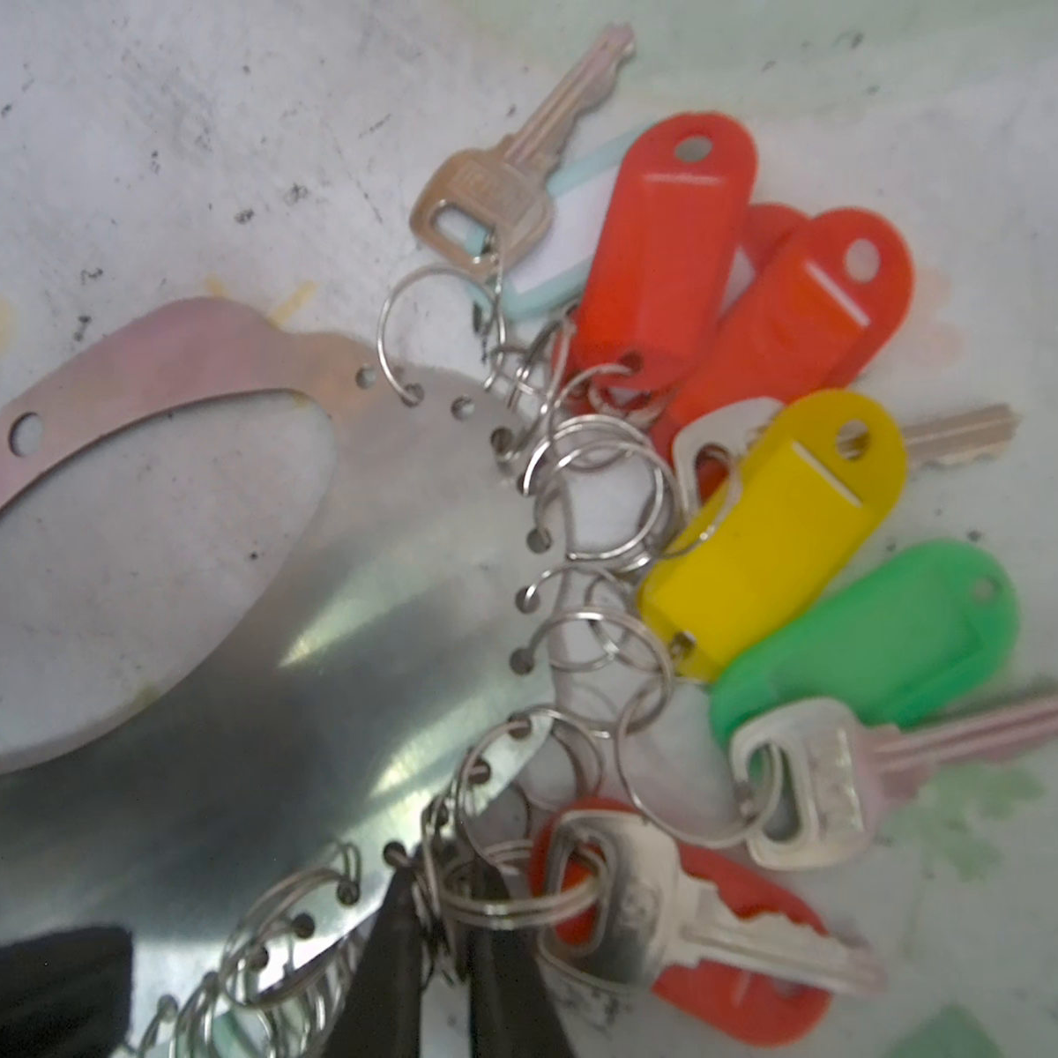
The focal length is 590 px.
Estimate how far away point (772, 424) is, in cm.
9.3
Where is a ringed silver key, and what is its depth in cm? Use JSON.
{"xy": [664, 916], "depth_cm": 9.2}
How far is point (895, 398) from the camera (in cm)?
9.9
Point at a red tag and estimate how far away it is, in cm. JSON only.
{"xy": [646, 317], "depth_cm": 9.5}
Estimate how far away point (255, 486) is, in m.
0.116
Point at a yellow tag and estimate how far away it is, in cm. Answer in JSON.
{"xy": [823, 487], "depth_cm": 9.2}
